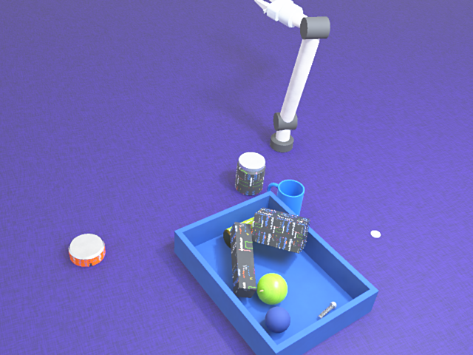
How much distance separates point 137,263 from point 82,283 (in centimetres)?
13.7

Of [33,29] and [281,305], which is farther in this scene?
[33,29]

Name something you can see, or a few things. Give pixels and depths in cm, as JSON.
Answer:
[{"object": "can", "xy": [86, 250], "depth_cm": 131.4}]

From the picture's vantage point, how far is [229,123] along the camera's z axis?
72.87 inches

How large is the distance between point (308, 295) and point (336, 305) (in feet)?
0.23

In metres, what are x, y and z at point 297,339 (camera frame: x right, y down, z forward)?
(0.125, 0.332, 1.122)

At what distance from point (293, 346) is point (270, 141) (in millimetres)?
777

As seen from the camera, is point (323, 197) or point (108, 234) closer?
point (108, 234)

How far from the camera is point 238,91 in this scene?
201.9 cm

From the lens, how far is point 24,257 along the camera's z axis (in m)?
1.33

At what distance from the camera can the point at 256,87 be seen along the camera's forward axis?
80.73 inches

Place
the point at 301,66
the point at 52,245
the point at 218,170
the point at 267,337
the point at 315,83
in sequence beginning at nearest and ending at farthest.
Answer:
the point at 267,337 < the point at 52,245 < the point at 301,66 < the point at 218,170 < the point at 315,83

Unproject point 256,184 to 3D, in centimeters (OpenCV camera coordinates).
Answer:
(5.5, 2.0, 154.1)

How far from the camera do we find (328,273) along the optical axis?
53.36 inches

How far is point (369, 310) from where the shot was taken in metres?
1.28

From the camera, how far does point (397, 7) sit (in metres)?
2.79

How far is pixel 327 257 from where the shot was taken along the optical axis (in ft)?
4.38

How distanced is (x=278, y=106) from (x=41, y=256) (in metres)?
0.99
